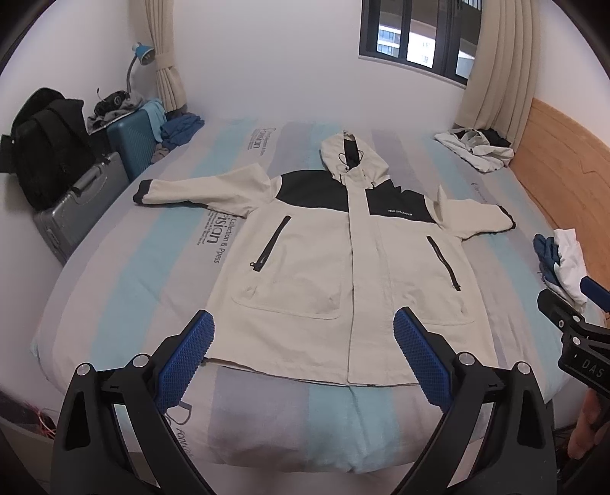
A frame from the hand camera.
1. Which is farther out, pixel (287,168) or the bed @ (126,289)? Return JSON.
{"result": "pixel (287,168)"}
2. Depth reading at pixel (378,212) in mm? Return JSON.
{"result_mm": 635}
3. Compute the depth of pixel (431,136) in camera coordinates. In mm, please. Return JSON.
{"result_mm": 1107}
